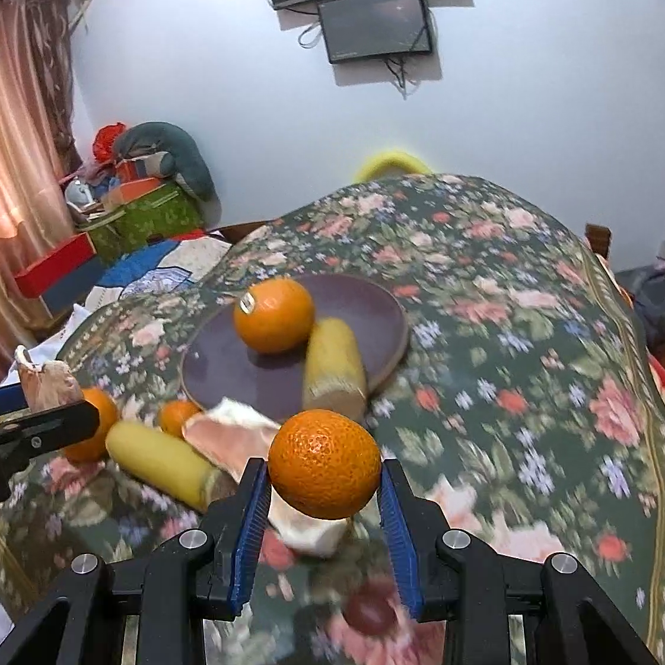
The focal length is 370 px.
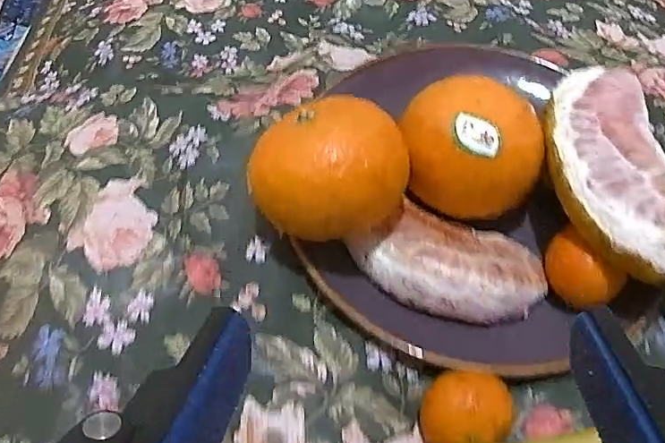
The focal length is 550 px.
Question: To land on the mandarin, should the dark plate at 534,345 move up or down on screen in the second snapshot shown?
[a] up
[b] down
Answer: a

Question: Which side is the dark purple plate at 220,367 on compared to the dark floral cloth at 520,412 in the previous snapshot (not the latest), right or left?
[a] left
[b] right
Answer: a

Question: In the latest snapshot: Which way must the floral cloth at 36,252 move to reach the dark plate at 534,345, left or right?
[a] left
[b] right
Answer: b

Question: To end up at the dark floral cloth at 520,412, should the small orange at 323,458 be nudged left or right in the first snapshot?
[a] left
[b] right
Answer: b

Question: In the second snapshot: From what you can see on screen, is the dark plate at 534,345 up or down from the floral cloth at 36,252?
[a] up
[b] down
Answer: b

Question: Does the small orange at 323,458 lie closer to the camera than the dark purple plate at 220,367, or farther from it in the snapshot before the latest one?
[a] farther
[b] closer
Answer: b

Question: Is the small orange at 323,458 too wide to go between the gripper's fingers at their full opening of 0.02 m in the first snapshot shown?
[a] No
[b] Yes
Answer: b

